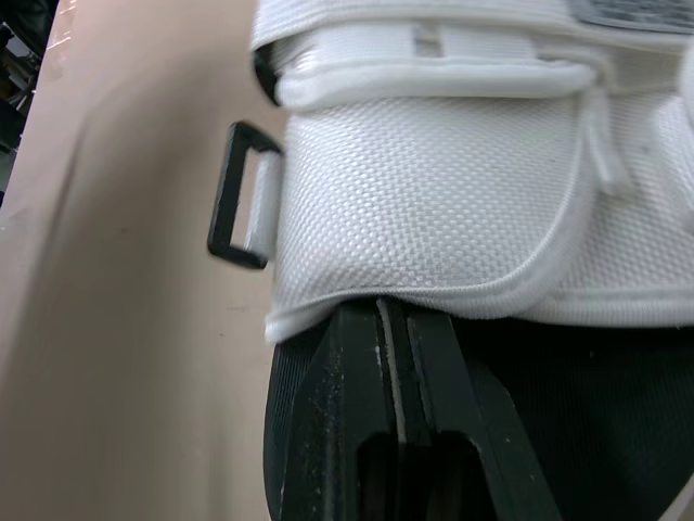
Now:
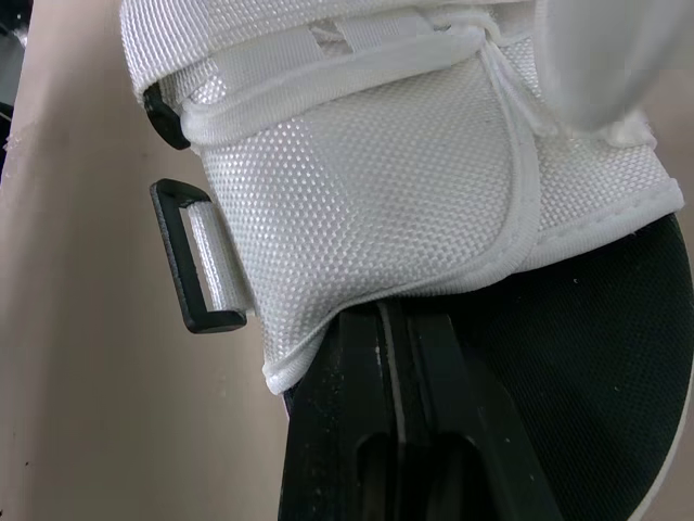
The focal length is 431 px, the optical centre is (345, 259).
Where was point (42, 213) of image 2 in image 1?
[25, 297]
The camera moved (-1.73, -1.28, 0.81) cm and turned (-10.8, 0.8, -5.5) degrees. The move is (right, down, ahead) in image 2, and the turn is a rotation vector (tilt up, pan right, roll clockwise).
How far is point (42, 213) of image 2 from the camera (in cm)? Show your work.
In image 1: (25, 297)
Lens distortion: small
Corrected for the turn = (25, 297) rotated by (10.8, -0.8, 5.5) degrees = (15, 184)
Parallax in y = 184 - 213 = -29 px
Pixels from centre = 184 - 259 = -75 px
Depth = (focal length * move down - pixels from centre * move ahead) / parallax = (431 * (-1.28) - (-75) * 0.81) / (-29) = (-551.68 - (-60.75)) / (-29) = -490.93 / (-29) = 16.9 cm
